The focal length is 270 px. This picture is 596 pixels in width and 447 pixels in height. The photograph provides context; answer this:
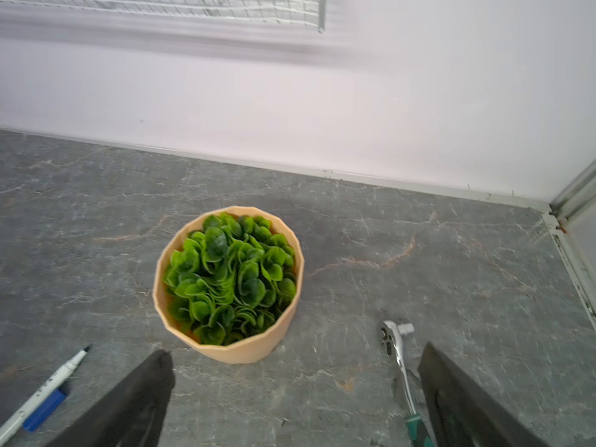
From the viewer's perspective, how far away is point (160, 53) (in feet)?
1.368

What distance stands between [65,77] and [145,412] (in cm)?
61.8

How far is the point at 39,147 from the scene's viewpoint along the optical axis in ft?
1.748

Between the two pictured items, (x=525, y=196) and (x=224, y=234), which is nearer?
(x=224, y=234)

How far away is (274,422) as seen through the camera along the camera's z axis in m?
0.295

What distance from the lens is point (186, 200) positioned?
0.461 meters

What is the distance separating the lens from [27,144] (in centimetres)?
53.9

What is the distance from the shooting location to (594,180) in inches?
16.79

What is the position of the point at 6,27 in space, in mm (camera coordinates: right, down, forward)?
(-472, -297, 428)

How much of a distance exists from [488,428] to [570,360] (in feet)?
1.312

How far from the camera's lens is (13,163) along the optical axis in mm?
506

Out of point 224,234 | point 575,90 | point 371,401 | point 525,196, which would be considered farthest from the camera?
point 525,196

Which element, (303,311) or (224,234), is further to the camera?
(303,311)

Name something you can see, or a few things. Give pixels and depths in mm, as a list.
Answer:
- green handle [421,439]: 272 mm
- tan plant pot [239,351]: 234 mm

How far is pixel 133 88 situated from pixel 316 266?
0.427 m

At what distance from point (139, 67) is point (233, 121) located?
0.552ft

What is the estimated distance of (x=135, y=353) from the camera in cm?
32.9

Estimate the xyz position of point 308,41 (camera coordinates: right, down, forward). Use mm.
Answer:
(15, -238, 371)
